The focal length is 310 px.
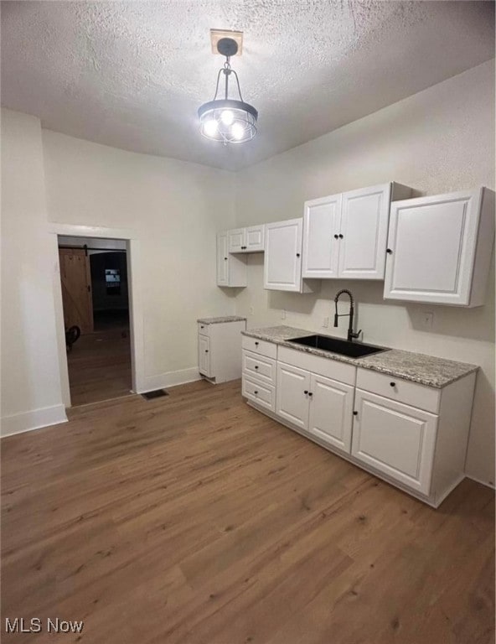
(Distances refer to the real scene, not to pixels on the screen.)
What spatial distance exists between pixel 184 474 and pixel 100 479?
2.04 ft

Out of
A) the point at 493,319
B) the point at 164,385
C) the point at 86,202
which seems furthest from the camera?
the point at 164,385

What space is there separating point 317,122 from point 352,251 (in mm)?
1373

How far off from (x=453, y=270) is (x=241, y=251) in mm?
2531

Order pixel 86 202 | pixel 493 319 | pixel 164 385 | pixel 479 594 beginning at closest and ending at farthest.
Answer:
pixel 479 594, pixel 493 319, pixel 86 202, pixel 164 385

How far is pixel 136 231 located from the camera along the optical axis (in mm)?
3785

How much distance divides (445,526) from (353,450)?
692 millimetres

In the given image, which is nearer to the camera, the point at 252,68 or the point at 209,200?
the point at 252,68

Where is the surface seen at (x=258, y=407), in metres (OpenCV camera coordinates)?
(0.12, 0.95, 3.46)

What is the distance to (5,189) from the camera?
9.02 feet

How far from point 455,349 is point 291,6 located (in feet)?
7.99

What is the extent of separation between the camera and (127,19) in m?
1.76

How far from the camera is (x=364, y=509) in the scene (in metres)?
2.04

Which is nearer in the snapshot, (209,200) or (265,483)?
(265,483)

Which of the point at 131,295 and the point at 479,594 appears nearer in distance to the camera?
the point at 479,594

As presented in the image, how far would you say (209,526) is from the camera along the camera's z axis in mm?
1903

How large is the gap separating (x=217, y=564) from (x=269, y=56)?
3.09 meters

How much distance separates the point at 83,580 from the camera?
1.56 metres

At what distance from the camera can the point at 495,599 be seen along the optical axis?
1482 millimetres

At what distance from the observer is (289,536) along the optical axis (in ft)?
6.02

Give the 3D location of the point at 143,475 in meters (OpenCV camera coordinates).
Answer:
(-0.79, 1.17, 2.37)

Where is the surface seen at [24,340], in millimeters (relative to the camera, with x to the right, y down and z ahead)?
(-2135, 172, 2973)

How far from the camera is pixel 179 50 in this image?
2.00m
